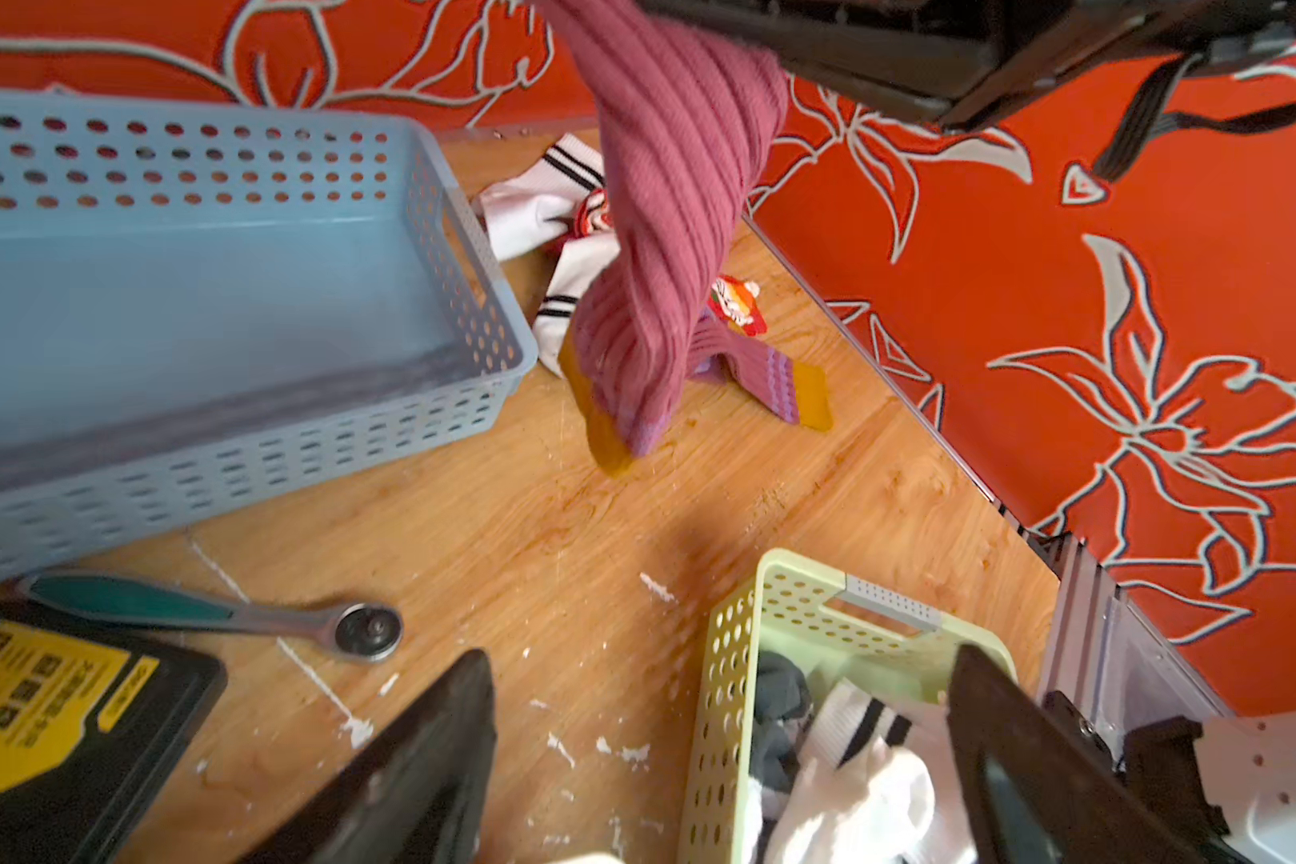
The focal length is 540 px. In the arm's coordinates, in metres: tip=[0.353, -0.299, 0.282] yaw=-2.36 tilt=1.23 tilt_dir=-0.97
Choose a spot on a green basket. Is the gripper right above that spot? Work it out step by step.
Green basket: at (722, 652)
Spot straight below the gripper: (485, 803)
Offset right in the picture ~ 0.116 m
Offset up in the picture ~ 0.072 m
Picture right, in the arm's axes = (cos(yaw), sin(yaw)) = (cos(-2.36), sin(-2.36)) = (-0.710, -0.704)
Picture up, in the arm's axes = (-sin(yaw), cos(yaw)) = (0.704, -0.710)
Move = offset right * picture right + offset up * picture up = 0.116 * (-0.710, -0.704) + 0.072 * (0.704, -0.710) = (-0.032, -0.133) m
Target = tip + move = (0.353, -0.299) + (-0.032, -0.133) = (0.321, -0.432) m
Length of the move = sqrt((-0.032)**2 + (-0.133)**2) = 0.137 m
Lined up (within 0.02 m)? 0.137 >= 0.02, so no
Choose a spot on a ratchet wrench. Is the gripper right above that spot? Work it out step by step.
Ratchet wrench: at (216, 611)
Spot straight below the gripper: (485, 803)
Offset right in the picture ~ -0.142 m
Offset up in the picture ~ 0.063 m
Picture right, in the arm's axes = (cos(yaw), sin(yaw)) = (cos(-2.36), sin(-2.36)) = (-0.710, -0.704)
Picture up, in the arm's axes = (-sin(yaw), cos(yaw)) = (0.704, -0.710)
Move = offset right * picture right + offset up * picture up = -0.142 * (-0.710, -0.704) + 0.063 * (0.704, -0.710) = (0.145, 0.055) m
Target = tip + move = (0.353, -0.299) + (0.145, 0.055) = (0.498, -0.244) m
Length of the move = sqrt(0.145**2 + 0.055**2) = 0.155 m
Lined up (within 0.02 m)? 0.155 >= 0.02, so no
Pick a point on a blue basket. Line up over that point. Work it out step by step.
Blue basket: at (216, 119)
Spot straight below the gripper: (485, 803)
Offset right in the picture ~ -0.242 m
Offset up in the picture ~ 0.284 m
Picture right, in the arm's axes = (cos(yaw), sin(yaw)) = (cos(-2.36), sin(-2.36)) = (-0.710, -0.704)
Picture up, in the arm's axes = (-sin(yaw), cos(yaw)) = (0.704, -0.710)
Move = offset right * picture right + offset up * picture up = -0.242 * (-0.710, -0.704) + 0.284 * (0.704, -0.710) = (0.372, -0.031) m
Target = tip + move = (0.353, -0.299) + (0.372, -0.031) = (0.725, -0.330) m
Length of the move = sqrt(0.372**2 + (-0.031)**2) = 0.373 m
Already lined up (within 0.02 m)? 0.373 >= 0.02, so no
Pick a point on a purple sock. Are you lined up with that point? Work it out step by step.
Purple sock: at (674, 178)
Spot straight below the gripper: (485, 803)
Offset right in the picture ~ -0.024 m (measured in the arm's xy plane; from this camera angle, the point appears right of the landing spot)
Offset up in the picture ~ 0.104 m
Picture right, in the arm's axes = (cos(yaw), sin(yaw)) = (cos(-2.36), sin(-2.36)) = (-0.710, -0.704)
Picture up, in the arm's axes = (-sin(yaw), cos(yaw)) = (0.704, -0.710)
Move = offset right * picture right + offset up * picture up = -0.024 * (-0.710, -0.704) + 0.104 * (0.704, -0.710) = (0.090, -0.057) m
Target = tip + move = (0.353, -0.299) + (0.090, -0.057) = (0.443, -0.356) m
Length of the move = sqrt(0.090**2 + (-0.057)**2) = 0.107 m
Lined up (within 0.02 m)? 0.107 >= 0.02, so no
